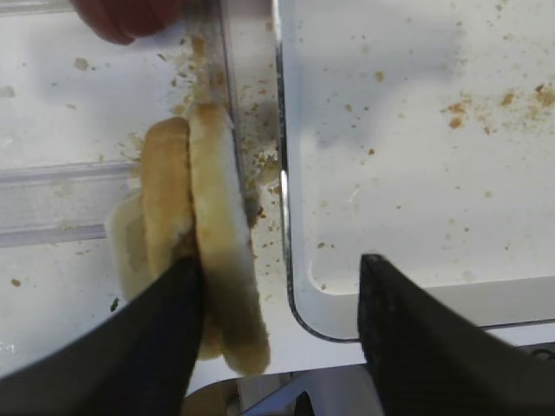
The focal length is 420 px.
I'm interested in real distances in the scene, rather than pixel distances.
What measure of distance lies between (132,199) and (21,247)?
0.096 meters

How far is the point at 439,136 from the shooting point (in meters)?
0.200

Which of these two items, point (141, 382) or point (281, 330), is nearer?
point (141, 382)

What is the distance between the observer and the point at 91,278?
0.707ft

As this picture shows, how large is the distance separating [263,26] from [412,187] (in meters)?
0.103

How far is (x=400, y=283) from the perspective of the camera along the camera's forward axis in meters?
0.098

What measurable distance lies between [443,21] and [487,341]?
14.9 cm

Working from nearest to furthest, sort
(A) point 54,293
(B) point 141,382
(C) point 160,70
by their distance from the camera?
(B) point 141,382 → (C) point 160,70 → (A) point 54,293

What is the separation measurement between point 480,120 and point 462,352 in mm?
155

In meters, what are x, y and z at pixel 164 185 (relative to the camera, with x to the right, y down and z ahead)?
(-0.033, -0.001, 0.125)

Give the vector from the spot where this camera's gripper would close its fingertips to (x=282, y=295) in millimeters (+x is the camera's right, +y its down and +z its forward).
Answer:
(1, 30, 108)

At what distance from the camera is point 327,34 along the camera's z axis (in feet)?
0.592

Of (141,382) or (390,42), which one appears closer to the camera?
(141,382)

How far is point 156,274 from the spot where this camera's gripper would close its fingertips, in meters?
0.036

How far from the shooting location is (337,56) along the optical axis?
0.184 m

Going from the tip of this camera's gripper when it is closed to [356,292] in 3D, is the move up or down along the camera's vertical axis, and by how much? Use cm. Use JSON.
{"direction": "down", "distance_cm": 2.8}

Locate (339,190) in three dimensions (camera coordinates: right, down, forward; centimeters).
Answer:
(3.0, 0.1, 20.6)

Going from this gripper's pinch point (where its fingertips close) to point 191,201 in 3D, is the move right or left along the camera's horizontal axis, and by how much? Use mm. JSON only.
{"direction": "left", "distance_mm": 27}

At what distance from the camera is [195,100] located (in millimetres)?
188

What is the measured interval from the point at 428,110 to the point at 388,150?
25 mm

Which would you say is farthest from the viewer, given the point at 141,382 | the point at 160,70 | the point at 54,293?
the point at 54,293

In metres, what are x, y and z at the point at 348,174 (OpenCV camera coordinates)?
(0.033, -0.006, 0.204)

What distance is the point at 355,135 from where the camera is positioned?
0.197m

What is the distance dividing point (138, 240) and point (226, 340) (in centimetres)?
4.5

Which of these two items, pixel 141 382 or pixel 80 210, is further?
pixel 80 210

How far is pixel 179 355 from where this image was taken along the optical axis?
9.6cm

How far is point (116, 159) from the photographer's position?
0.195 meters
